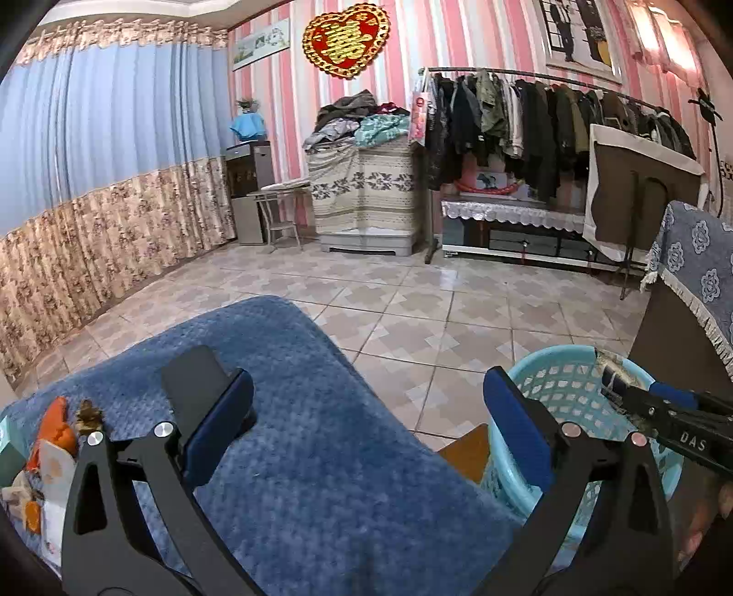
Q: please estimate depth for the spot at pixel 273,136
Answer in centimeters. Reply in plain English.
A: Roughly 238 cm from the viewpoint.
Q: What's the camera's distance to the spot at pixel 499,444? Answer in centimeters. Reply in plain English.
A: I'd estimate 19 cm.
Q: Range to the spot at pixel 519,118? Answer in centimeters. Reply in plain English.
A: 125 cm, roughly.
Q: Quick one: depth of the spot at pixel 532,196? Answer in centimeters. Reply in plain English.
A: Its depth is about 176 cm.
